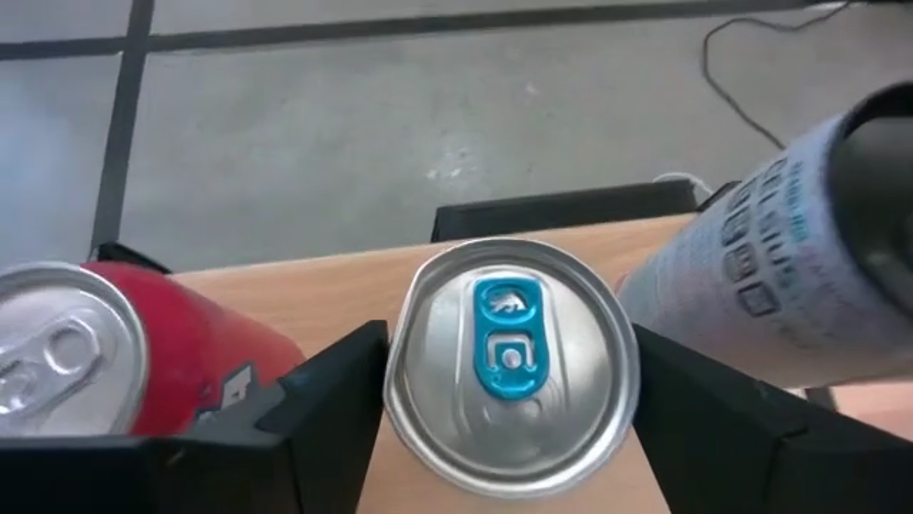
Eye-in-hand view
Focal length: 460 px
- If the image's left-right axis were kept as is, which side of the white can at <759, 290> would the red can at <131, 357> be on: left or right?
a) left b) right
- a)
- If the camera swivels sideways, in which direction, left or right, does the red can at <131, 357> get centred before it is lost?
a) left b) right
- a)
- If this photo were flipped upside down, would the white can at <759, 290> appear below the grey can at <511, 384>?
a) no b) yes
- b)
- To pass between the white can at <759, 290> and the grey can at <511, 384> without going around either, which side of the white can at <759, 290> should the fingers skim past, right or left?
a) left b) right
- a)
